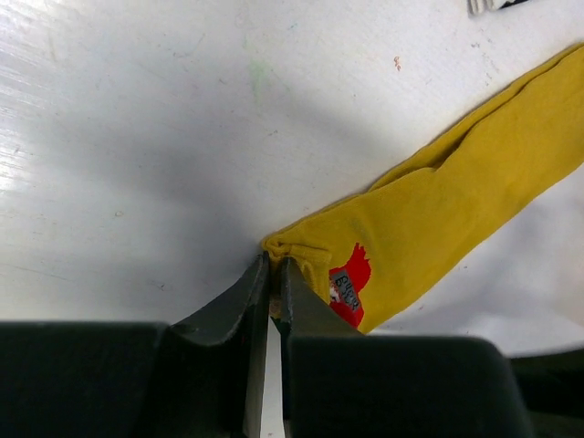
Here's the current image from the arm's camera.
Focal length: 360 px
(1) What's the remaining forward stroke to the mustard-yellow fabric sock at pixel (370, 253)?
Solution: 1.5 centimeters
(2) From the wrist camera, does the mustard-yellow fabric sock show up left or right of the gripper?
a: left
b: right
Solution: b
